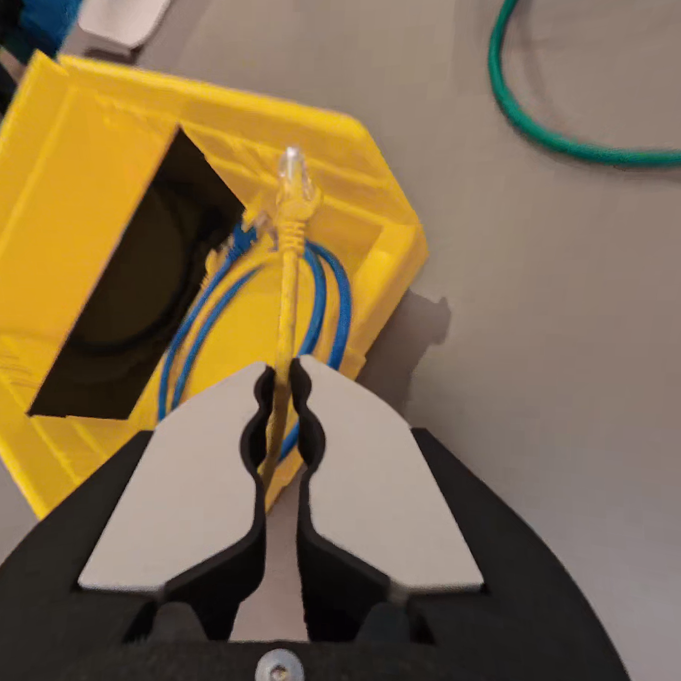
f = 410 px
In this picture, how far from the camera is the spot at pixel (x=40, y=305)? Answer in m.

0.327

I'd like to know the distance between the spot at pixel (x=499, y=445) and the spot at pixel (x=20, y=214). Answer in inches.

14.4

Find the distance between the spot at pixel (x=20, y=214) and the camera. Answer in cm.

29.7

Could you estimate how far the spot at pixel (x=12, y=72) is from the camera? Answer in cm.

222.9

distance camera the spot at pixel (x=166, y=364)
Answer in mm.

271

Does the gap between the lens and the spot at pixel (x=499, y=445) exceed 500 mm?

No

